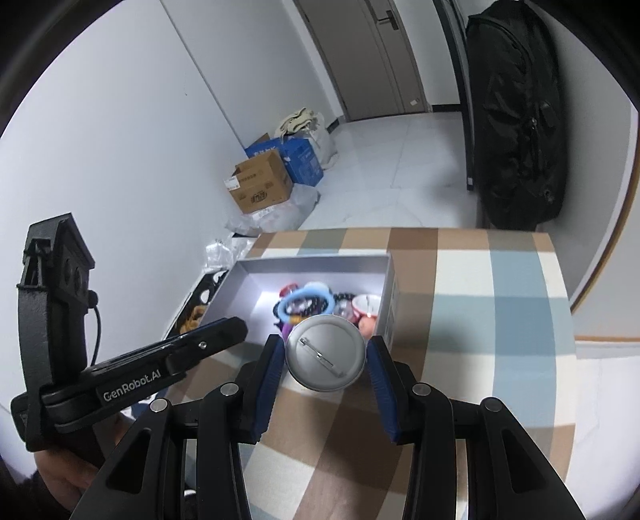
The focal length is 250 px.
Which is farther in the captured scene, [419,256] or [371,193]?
[371,193]

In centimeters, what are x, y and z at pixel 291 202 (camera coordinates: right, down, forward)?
(-16.7, -35.6, 111.3)

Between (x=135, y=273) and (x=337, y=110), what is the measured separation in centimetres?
227.2

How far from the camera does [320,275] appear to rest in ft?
0.829

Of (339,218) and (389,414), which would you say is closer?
(389,414)

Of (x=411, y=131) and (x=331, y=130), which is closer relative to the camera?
(x=411, y=131)

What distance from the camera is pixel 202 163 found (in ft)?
3.215

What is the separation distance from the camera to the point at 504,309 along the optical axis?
186mm

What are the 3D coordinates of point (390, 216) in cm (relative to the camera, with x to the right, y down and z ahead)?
(26.6, -25.7, 98.9)

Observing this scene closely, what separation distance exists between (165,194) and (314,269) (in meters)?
0.966

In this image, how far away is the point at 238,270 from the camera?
0.279 metres

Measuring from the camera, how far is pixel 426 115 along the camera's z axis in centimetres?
170.4

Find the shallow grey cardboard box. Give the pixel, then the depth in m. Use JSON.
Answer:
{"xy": [316, 262], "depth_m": 0.237}

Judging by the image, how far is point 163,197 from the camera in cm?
83.7

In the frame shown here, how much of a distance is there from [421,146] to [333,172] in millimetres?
599

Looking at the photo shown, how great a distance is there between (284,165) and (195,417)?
4.010 feet

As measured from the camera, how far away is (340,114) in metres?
2.089

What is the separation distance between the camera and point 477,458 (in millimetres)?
49

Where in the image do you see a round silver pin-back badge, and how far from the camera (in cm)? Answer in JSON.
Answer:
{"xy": [325, 352], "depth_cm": 12.1}
